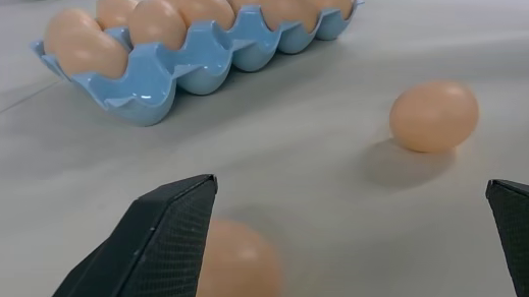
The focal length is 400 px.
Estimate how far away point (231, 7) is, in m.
0.33
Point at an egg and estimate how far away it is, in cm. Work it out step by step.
Pixel: (155, 20)
Edges: (128, 19), (186, 26)
Apparent size = √((186 − 128)² + (26 − 19)²) = 58 px
Real size ≈ 4.0 cm
Distance = focal length × real size / apparent size = 400 × 4.0 / 58 = 27.6 cm
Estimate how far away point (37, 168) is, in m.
0.22
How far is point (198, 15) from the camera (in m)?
0.29
